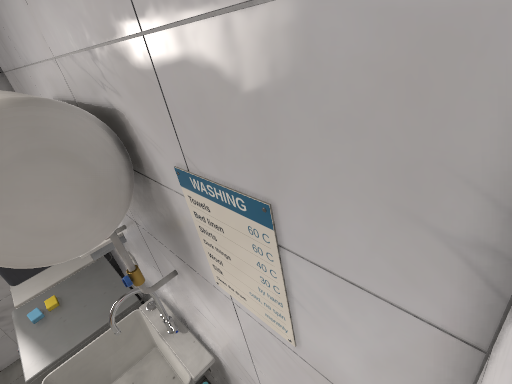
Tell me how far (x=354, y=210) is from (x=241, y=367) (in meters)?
0.961

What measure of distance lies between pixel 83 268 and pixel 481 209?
229.3 centimetres

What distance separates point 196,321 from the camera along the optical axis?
1209 mm

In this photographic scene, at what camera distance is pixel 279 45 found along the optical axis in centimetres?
25.2

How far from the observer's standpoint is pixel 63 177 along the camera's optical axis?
0.574 meters

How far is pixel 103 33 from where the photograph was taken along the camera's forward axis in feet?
1.635

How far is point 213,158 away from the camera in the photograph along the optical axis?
1.419ft

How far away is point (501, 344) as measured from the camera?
19.0 centimetres

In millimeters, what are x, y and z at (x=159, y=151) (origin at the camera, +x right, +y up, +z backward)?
(-198, 83, -577)

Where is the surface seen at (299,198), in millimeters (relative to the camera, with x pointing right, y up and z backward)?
(52, -8, -333)

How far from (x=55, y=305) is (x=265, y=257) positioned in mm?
1789

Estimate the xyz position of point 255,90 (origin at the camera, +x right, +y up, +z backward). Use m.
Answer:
(-0.001, 0.108, -0.299)

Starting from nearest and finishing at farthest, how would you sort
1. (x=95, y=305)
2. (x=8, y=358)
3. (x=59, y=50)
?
(x=59, y=50) → (x=95, y=305) → (x=8, y=358)

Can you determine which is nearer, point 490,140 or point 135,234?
point 490,140

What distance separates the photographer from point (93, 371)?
1444 mm

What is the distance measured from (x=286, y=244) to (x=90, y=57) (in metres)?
0.574

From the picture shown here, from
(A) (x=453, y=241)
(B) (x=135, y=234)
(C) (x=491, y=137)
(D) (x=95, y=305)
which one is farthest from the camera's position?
(D) (x=95, y=305)

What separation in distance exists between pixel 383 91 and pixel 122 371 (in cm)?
191.5

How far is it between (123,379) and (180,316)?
0.503 meters

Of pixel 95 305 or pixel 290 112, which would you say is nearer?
pixel 290 112

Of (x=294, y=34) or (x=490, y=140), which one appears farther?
(x=294, y=34)

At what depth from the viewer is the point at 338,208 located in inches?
11.64

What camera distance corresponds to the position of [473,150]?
18.4cm
